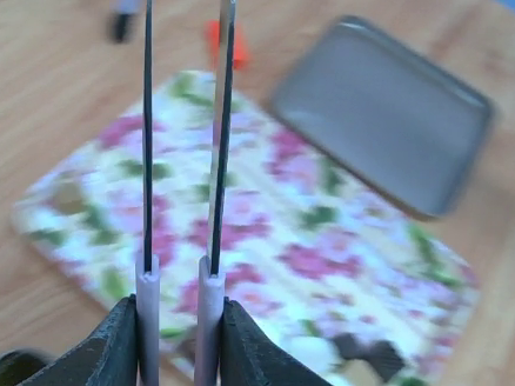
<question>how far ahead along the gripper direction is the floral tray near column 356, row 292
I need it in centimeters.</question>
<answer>Looks like 13.5 cm.</answer>
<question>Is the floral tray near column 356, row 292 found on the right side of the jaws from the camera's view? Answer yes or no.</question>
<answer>yes</answer>
